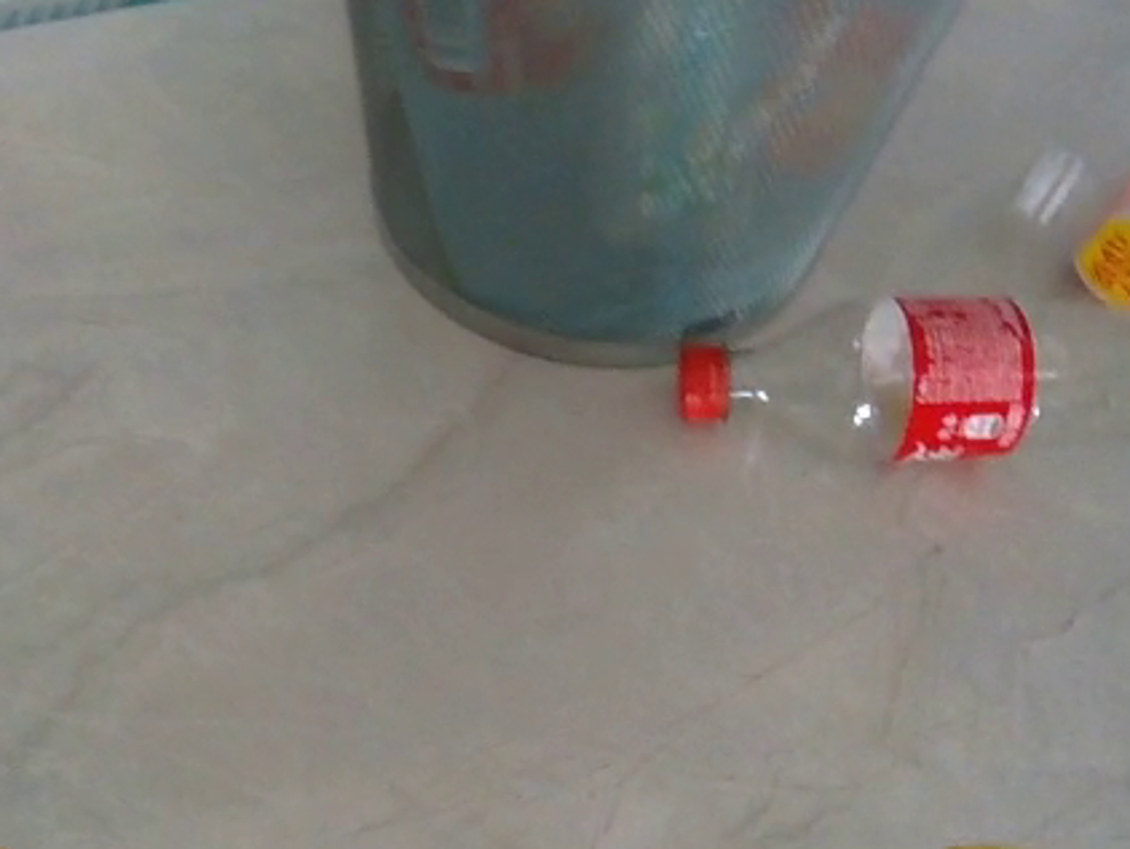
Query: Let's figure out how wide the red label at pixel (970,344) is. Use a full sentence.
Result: The red label at pixel (970,344) is approximately 0.045 m in width.
